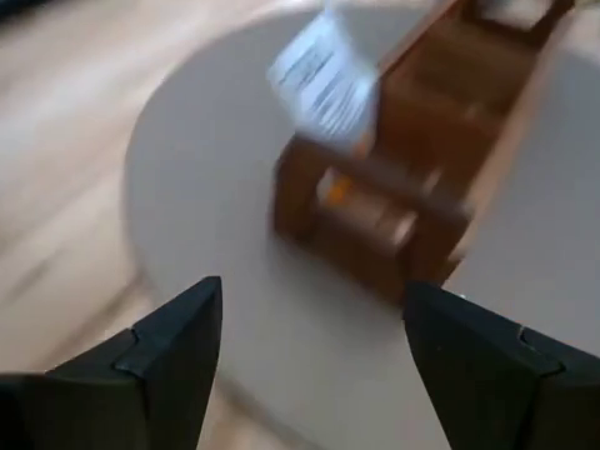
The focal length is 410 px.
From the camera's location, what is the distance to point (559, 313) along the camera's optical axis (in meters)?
0.194

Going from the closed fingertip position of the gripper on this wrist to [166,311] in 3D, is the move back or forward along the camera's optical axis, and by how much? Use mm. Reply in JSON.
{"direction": "back", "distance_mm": 28}

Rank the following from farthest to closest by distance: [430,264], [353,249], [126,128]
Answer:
[126,128] > [353,249] > [430,264]

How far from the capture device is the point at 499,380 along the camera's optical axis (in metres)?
0.068

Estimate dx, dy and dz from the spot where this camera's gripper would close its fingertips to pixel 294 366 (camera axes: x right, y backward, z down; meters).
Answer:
(-0.007, -0.053, 0.037)

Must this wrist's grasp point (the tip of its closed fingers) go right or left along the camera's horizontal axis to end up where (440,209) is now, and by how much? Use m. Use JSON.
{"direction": "right", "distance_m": 0.044}

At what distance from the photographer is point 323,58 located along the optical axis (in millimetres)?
166

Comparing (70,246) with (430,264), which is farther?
(70,246)

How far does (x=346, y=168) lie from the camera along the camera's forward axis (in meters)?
0.147

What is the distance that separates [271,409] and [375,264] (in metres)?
0.073

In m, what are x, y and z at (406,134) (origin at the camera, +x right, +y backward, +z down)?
(0.056, -0.216, -0.048)

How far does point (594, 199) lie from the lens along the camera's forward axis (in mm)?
242

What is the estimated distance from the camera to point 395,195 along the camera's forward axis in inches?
5.73

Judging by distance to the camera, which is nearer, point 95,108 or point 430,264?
point 430,264

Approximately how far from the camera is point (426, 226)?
14.8cm

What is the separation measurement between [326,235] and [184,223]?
0.233 feet

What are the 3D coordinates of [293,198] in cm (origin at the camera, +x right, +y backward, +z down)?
(-0.3, -17.3, -1.1)

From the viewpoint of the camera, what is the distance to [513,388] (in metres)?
0.065

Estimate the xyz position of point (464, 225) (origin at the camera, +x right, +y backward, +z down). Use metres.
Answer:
(0.055, -0.139, 0.000)

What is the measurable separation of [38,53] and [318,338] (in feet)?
0.916

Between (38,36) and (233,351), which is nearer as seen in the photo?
(233,351)

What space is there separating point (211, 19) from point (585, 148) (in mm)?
286

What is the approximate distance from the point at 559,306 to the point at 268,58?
23.8cm

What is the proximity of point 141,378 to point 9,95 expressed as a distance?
271 mm

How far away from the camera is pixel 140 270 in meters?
0.182

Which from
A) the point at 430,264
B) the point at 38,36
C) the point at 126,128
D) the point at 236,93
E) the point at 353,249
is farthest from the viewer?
the point at 38,36

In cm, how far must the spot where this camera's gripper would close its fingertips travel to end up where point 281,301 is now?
7.2
